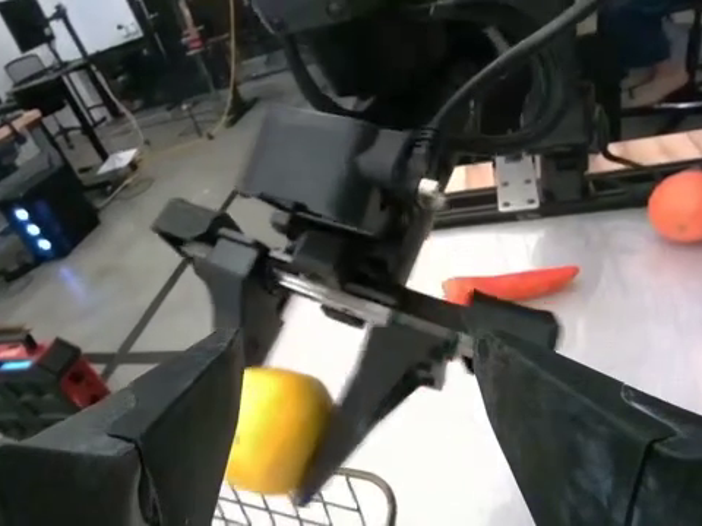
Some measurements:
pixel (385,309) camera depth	189 millimeters.
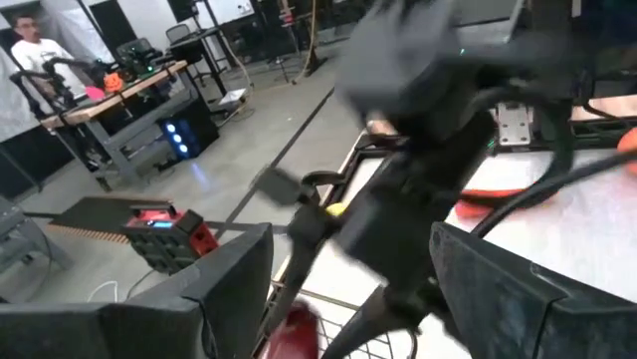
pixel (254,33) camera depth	5062 millimeters.
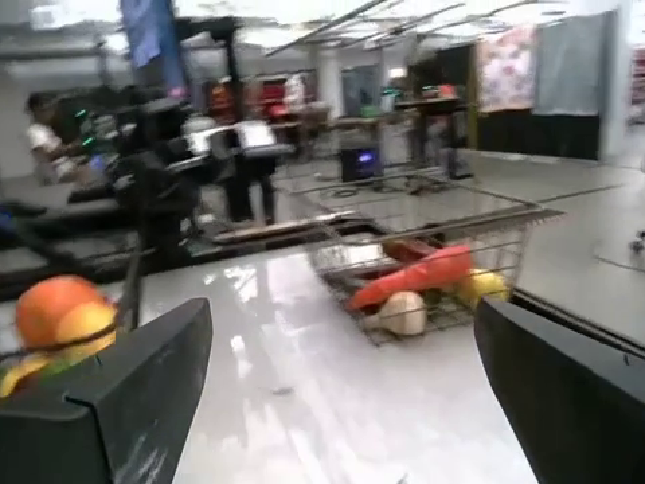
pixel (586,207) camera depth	3836 millimeters.
